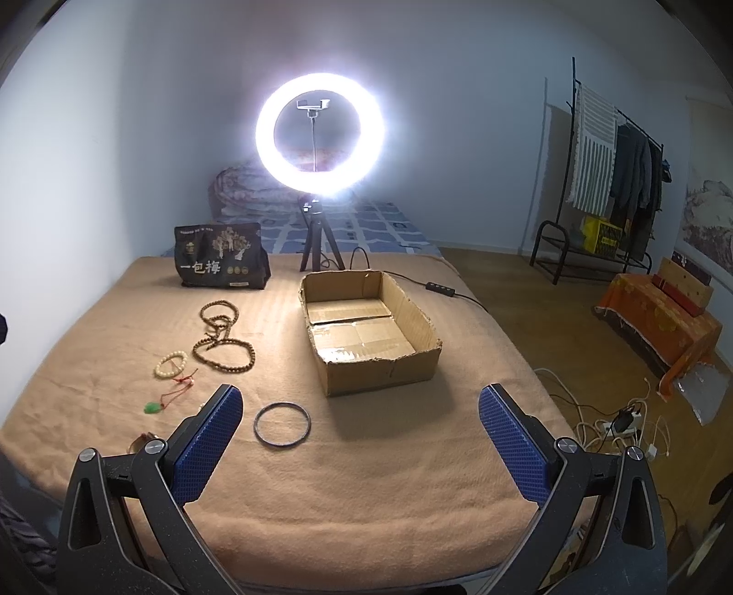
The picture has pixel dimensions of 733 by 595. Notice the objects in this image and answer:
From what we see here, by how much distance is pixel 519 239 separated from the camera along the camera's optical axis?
1998 millimetres

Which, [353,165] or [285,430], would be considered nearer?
[285,430]

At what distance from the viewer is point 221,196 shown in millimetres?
1191

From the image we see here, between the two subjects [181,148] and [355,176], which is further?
[181,148]

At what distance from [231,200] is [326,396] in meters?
1.223

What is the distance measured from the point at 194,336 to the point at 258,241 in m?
0.245

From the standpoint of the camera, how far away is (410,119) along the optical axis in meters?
1.514

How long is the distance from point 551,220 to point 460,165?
3.224 ft

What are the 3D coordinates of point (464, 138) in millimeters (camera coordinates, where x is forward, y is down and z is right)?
(1587, -1132, 703)

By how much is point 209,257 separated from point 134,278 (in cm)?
30.4

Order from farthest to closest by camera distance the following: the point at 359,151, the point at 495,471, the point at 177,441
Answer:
the point at 359,151 > the point at 495,471 > the point at 177,441

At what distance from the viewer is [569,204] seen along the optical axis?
1.452 m

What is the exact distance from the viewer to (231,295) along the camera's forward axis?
1.886 ft

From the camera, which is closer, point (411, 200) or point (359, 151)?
point (359, 151)

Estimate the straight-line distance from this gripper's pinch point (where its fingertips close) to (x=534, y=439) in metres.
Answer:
0.081

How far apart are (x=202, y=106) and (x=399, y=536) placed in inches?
59.98

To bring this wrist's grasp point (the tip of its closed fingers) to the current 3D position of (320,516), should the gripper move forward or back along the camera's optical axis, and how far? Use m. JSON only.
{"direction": "forward", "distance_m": 0.090}

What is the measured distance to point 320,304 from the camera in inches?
21.87

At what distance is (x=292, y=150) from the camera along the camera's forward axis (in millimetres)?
517

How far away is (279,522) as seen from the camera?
0.207 m

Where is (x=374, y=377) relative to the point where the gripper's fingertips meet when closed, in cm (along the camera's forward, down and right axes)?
(22.6, 5.8, 1.6)

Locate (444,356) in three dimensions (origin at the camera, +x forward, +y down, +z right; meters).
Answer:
(0.446, 0.086, 0.138)

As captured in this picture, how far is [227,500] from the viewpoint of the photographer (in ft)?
0.712

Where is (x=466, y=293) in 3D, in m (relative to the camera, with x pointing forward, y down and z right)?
(0.659, -0.027, 0.258)

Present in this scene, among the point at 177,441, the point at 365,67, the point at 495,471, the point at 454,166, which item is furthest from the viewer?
the point at 454,166

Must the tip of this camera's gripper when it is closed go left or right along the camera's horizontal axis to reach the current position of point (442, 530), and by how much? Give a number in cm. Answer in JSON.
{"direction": "right", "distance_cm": 8.0}

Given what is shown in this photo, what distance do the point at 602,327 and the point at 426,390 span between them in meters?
1.498
